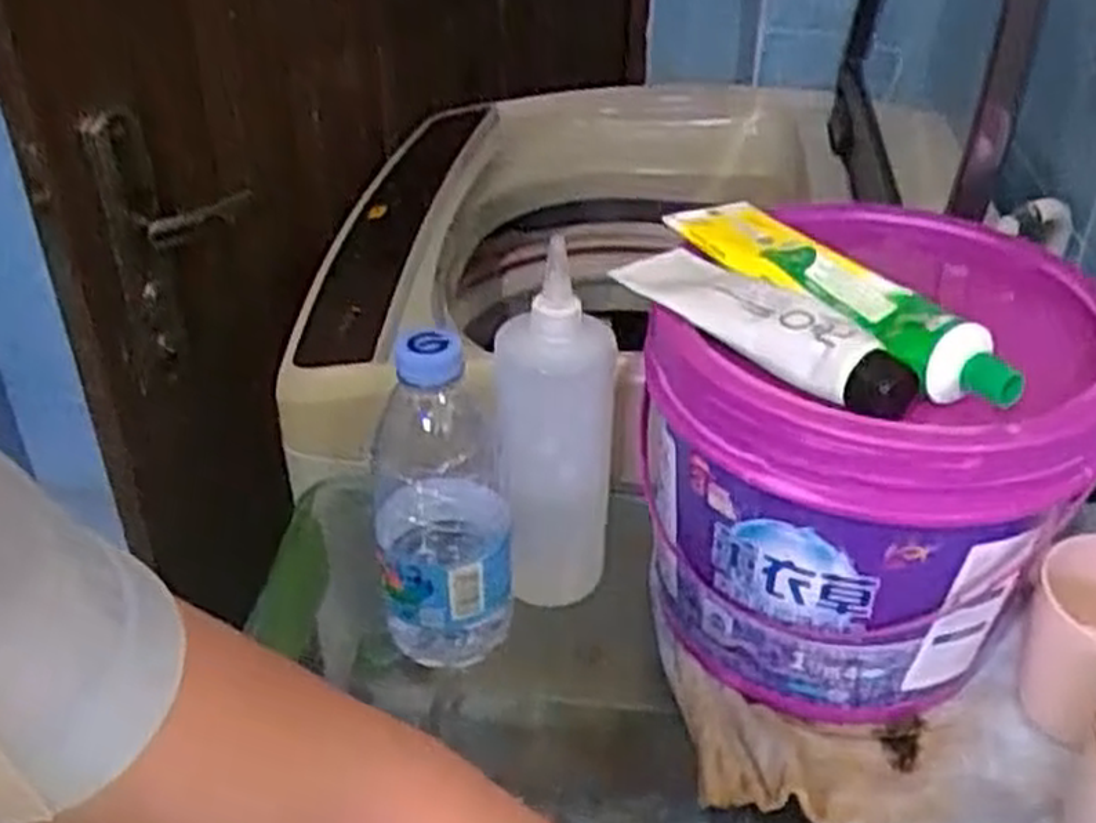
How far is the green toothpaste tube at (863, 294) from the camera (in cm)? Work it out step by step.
Edges: (670, 214), (1020, 396)
True span ≈ 19.0 cm
Apparent span = √((1020 − 670)² + (396 − 214)²) = 394 px
Focal length ≈ 1070 px
Depth = focal length × true span ÷ apparent span = 1070 × 19.0 ÷ 394 = 51.6 cm
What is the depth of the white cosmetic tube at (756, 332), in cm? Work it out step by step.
Edges: (654, 255), (909, 408)
True span ≈ 13.8 cm
Apparent span = √((909 − 654)² + (408 − 255)²) = 297 px
Depth = focal length × true span ÷ apparent span = 1070 × 13.8 ÷ 297 = 49.7 cm
